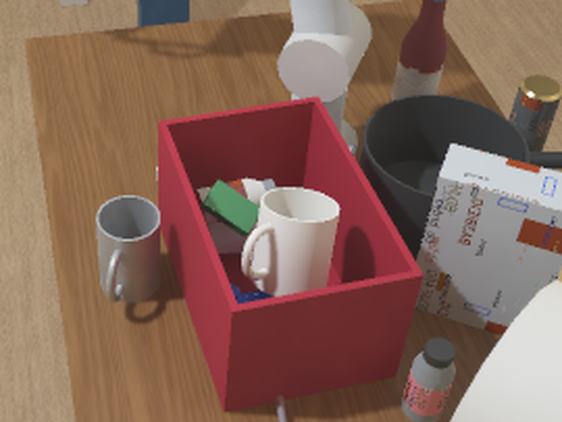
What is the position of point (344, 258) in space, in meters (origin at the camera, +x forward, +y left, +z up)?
(1.205, -0.075, -0.057)

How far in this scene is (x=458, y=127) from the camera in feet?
4.44

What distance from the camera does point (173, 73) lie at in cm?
151.0

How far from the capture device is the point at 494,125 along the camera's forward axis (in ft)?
4.33

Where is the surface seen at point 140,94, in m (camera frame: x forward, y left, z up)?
(1.467, 0.209, 0.174)

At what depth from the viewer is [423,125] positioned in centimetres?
136.0

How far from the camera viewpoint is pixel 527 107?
1.32m

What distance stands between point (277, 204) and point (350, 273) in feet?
0.46

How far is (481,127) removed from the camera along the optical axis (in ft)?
4.38

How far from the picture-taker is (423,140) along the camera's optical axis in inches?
54.21

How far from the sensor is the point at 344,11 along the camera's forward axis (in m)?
1.22
